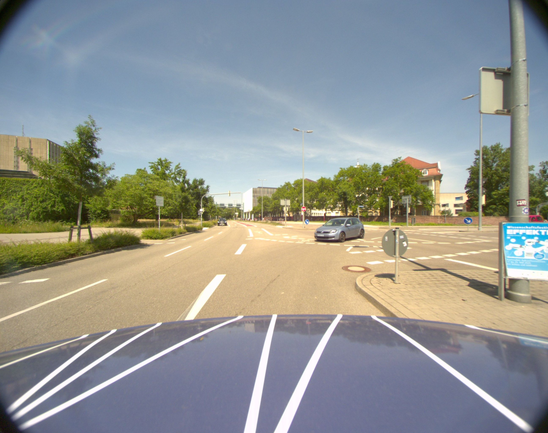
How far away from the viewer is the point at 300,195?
78705 mm

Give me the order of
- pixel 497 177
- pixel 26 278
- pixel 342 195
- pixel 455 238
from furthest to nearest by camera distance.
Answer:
pixel 497 177, pixel 342 195, pixel 455 238, pixel 26 278

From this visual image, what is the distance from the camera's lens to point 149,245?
1266cm

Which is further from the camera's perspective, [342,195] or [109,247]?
[342,195]

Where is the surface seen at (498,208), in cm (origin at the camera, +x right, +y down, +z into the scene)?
(5664, -252, 4875)

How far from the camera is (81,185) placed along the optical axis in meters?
8.40

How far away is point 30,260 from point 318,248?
35.2 ft

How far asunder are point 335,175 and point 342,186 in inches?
749

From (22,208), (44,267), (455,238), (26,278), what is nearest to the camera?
(26,278)

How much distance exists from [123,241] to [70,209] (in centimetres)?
2404

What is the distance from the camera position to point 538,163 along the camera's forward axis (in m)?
46.8

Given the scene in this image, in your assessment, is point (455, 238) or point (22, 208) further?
point (22, 208)

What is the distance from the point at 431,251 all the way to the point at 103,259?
14.7m

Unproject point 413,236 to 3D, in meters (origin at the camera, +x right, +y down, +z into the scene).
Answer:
(10.62, 1.34, 14.75)

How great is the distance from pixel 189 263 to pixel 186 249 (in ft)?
12.1

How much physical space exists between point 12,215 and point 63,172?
2555 centimetres

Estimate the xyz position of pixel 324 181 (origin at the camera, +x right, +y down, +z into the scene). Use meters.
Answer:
(17.56, -12.93, 67.90)

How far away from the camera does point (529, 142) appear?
291 centimetres

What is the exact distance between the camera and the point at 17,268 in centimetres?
583

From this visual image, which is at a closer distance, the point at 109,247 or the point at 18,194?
the point at 109,247

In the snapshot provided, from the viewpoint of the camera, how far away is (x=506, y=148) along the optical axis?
6206cm

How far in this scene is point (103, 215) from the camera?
98.0ft

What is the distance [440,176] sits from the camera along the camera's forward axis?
6076cm
